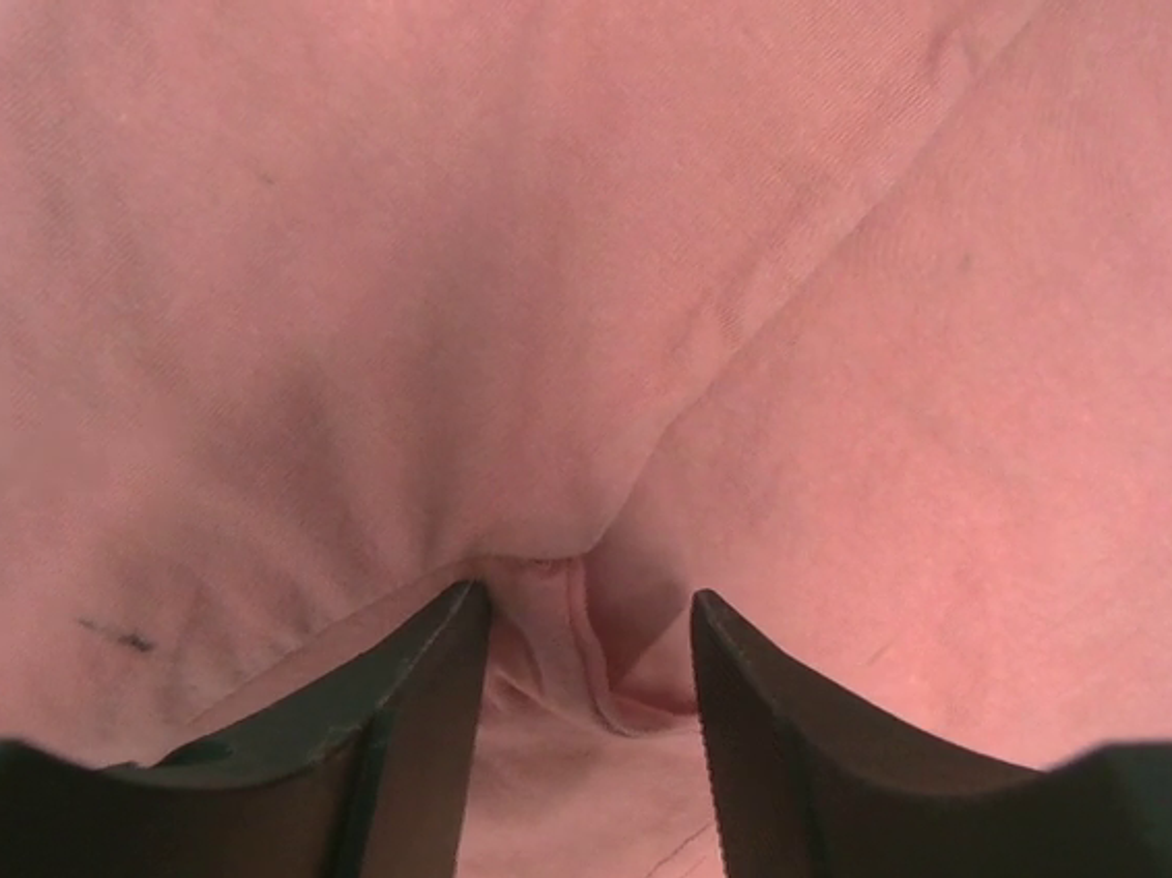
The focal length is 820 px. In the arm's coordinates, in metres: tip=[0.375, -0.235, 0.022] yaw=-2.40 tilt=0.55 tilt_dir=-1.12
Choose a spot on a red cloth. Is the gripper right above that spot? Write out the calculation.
Red cloth: pixel (839, 315)
Spot straight below the gripper: (582, 600)
Error right in the image: about 0.046 m
Error up in the image: about 0.052 m
Image right, in the arm's axes = (cos(yaw), sin(yaw)) = (cos(-2.40), sin(-2.40)) = (-0.737, -0.675)
Image up, in the arm's axes = (-sin(yaw), cos(yaw)) = (0.675, -0.737)
Move = error right * image right + error up * image up = 0.046 * (-0.737, -0.675) + 0.052 * (0.675, -0.737) = (0.001, -0.069) m
Goal = tip + move = (0.375, -0.235) + (0.001, -0.069) = (0.376, -0.304) m
Length of the move = sqrt(0.001^2 + (-0.069)^2) = 0.069 m
Lined up (within 0.02 m)? 0.069 >= 0.02, so no
